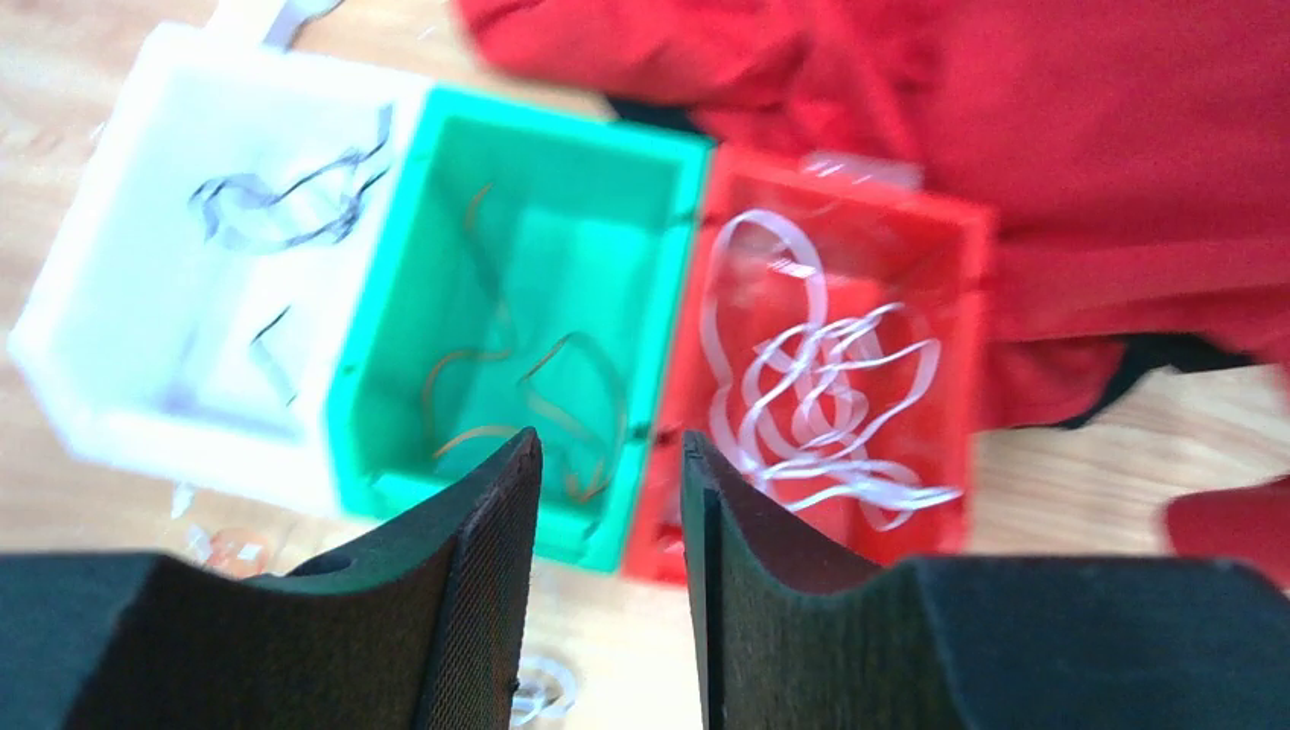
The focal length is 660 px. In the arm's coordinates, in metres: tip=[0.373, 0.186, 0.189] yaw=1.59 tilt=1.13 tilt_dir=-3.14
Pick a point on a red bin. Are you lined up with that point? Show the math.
Red bin: pixel (902, 242)
Where the gripper would land if it went straight down: (614, 481)
Error right in the picture ≈ 0.128 m
Error up in the picture ≈ 0.108 m
Picture right, in the arm's axes = (cos(yaw), sin(yaw)) = (cos(1.59), sin(1.59)) = (-0.019, 1.000)
Picture up, in the arm's axes = (-sin(yaw), cos(yaw)) = (-1.000, -0.019)
Move = error right * picture right + error up * picture up = 0.128 * (-0.019, 1.000) + 0.108 * (-1.000, -0.019) = (-0.110, 0.126) m
New position = tip + move = (0.373, 0.186) + (-0.110, 0.126) = (0.263, 0.312) m
Distance to move = sqrt((-0.110)^2 + 0.126^2) = 0.167 m
Lined up (within 0.02 m)? 0.167 >= 0.02, so no
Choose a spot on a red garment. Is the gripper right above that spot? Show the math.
Red garment: pixel (1089, 114)
Where the gripper would land if it went straight down: (614, 481)
Error right in the picture ≈ 0.169 m
Error up in the picture ≈ 0.126 m
Picture right, in the arm's axes = (cos(yaw), sin(yaw)) = (cos(1.59), sin(1.59)) = (-0.019, 1.000)
Picture up, in the arm's axes = (-sin(yaw), cos(yaw)) = (-1.000, -0.019)
Move = error right * picture right + error up * picture up = 0.169 * (-0.019, 1.000) + 0.126 * (-1.000, -0.019) = (-0.129, 0.167) m
New position = tip + move = (0.373, 0.186) + (-0.129, 0.167) = (0.244, 0.353) m
Distance to move = sqrt((-0.129)^2 + 0.167^2) = 0.211 m
Lined up (within 0.02 m)? 0.211 >= 0.02, so no
